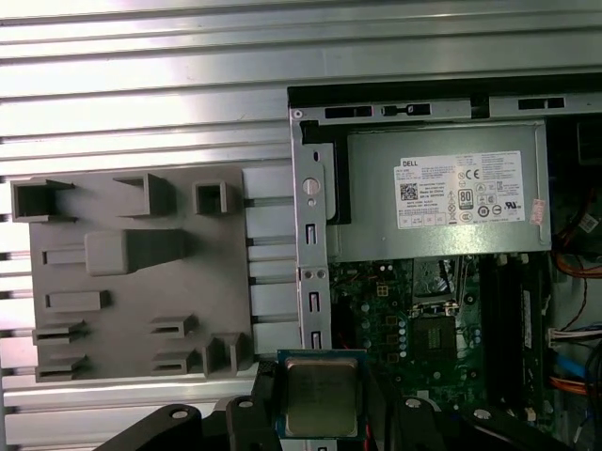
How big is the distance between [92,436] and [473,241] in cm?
40.9

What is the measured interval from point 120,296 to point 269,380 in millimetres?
296

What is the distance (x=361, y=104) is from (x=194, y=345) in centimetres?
28.6

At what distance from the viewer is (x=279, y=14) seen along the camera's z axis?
0.379 metres

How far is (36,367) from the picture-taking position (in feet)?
1.153

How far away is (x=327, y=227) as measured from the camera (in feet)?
0.720

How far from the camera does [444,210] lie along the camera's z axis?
223 millimetres

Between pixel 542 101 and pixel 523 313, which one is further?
pixel 523 313

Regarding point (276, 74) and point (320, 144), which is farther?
point (276, 74)

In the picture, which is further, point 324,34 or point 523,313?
point 324,34

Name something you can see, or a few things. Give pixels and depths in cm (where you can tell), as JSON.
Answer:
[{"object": "grey plastic tray", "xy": [133, 272]}, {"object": "grey power supply", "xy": [437, 193], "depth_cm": 22.2}, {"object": "cpu", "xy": [322, 397], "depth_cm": 14.9}, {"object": "green motherboard", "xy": [386, 311], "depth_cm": 36.3}]

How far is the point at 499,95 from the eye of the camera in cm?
21.2

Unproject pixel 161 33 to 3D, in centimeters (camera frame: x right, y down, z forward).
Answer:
(-14.4, -20.2, 37.8)

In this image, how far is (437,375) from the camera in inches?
14.22

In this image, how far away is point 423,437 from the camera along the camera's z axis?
3.57 inches

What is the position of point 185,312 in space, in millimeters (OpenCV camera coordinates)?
(-117, 83, 375)

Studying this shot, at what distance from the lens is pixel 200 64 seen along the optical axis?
37.9cm

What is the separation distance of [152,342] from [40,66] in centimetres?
30.6
